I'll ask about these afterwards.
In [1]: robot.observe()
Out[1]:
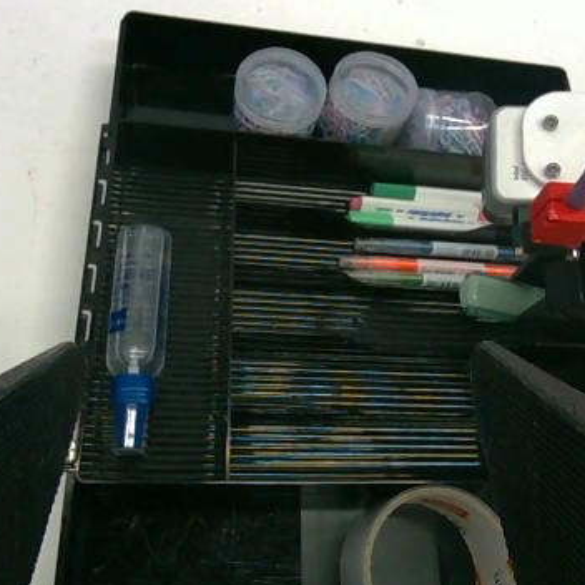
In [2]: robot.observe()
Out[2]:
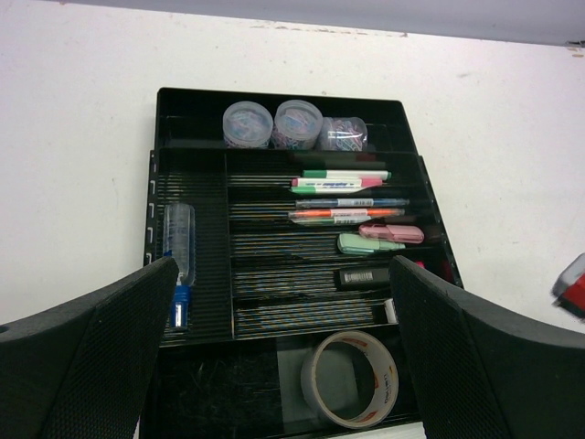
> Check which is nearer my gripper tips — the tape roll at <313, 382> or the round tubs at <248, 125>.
The tape roll is the nearer one.
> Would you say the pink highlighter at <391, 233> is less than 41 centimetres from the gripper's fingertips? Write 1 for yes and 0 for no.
1
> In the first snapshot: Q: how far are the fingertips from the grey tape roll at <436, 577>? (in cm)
Distance is 27.1 centimetres.
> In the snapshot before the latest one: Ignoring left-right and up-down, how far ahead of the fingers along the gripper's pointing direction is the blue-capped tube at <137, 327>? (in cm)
Approx. 14.0 centimetres.
